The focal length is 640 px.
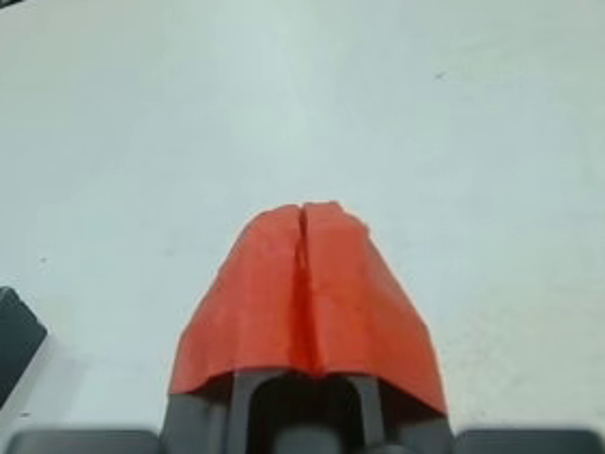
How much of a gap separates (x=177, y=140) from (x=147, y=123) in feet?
0.115

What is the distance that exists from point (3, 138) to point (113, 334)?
23.2 cm

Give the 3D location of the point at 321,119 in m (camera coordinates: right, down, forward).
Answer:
(0.008, -0.043, 0.261)

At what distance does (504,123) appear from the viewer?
0.695 ft

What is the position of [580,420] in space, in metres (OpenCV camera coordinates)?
(0.052, 0.036, 0.117)

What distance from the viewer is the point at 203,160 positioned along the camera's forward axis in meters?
0.267

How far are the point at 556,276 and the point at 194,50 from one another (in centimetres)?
28.6

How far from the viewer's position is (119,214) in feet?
0.839

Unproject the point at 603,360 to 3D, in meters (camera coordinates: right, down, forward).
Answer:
(0.060, 0.027, 0.127)

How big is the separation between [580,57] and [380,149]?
7.7cm

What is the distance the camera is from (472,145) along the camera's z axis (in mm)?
208

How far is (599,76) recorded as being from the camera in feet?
0.707

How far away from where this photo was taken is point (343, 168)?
0.224m

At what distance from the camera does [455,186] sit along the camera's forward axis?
0.633 ft

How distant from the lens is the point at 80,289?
0.220 metres

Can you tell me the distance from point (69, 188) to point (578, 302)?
8.88 inches

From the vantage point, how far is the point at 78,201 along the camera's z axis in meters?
0.278
